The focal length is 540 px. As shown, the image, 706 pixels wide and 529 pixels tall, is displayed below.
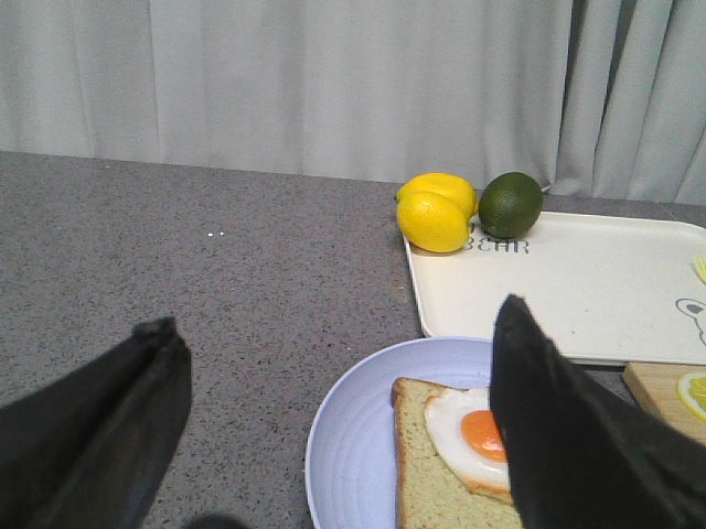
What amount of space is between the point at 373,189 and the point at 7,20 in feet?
1.562

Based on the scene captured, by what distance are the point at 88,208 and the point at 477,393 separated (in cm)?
46.1

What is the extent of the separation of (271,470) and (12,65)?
1.983 feet

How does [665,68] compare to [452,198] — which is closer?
[452,198]

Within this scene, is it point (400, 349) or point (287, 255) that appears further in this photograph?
point (287, 255)

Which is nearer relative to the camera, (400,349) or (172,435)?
(172,435)

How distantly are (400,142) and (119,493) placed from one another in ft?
2.177

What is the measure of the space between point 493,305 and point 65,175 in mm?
525

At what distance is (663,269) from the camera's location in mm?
577

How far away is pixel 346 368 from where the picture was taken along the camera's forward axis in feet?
1.343

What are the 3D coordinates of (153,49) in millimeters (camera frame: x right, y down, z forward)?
(-236, -226, 643)

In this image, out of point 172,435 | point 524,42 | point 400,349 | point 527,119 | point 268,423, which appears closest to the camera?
point 172,435

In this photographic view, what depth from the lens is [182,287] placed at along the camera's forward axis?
0.483m

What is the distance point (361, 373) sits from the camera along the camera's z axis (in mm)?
367

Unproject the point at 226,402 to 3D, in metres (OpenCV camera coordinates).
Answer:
(-0.087, 0.111, 0.370)

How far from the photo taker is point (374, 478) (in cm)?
32.6

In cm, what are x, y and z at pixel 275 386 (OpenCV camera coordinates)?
(-5.6, 10.5, 38.7)

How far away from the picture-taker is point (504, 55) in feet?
2.175

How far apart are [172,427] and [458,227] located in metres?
0.468

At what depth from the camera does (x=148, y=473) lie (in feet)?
0.292

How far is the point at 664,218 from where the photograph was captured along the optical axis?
2.293 feet

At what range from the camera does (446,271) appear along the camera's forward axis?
1.763 feet

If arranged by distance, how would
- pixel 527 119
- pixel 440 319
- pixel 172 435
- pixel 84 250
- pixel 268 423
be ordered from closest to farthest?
pixel 172 435 → pixel 268 423 → pixel 440 319 → pixel 84 250 → pixel 527 119
